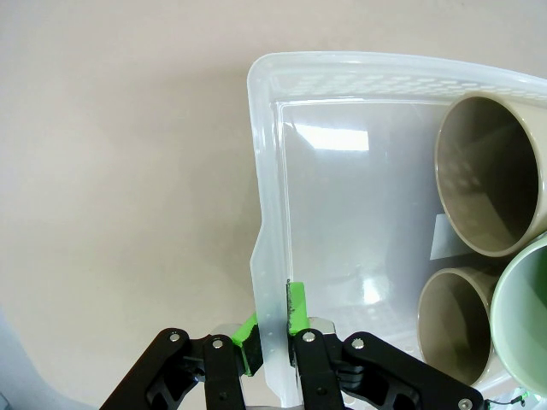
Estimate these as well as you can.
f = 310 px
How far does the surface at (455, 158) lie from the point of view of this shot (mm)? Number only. 166
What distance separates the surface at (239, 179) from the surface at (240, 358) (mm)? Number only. 130
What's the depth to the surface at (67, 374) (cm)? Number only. 30.7
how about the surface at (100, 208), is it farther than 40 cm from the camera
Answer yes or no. No
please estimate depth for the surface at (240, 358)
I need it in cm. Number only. 10.3
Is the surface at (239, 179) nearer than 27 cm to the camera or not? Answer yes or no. Yes
